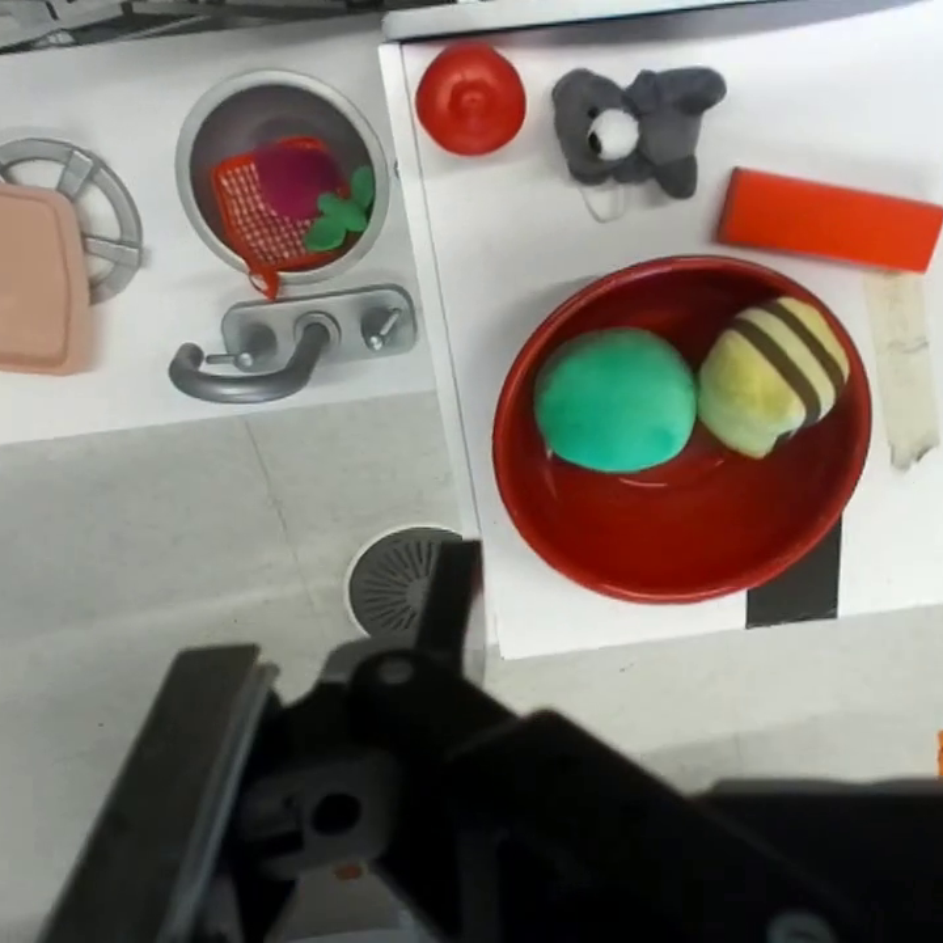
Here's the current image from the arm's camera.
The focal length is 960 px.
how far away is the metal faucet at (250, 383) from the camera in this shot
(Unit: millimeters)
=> It's about 666 millimeters away.
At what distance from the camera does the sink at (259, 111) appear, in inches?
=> Somewhere near 29.3 inches.
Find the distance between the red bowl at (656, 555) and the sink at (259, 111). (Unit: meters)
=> Straight line: 0.523 meters.
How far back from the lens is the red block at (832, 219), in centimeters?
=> Around 40.3 centimeters.
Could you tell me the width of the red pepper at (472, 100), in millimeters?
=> 37 millimeters or so.
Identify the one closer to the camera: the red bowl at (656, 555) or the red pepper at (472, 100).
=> Should be the red pepper.
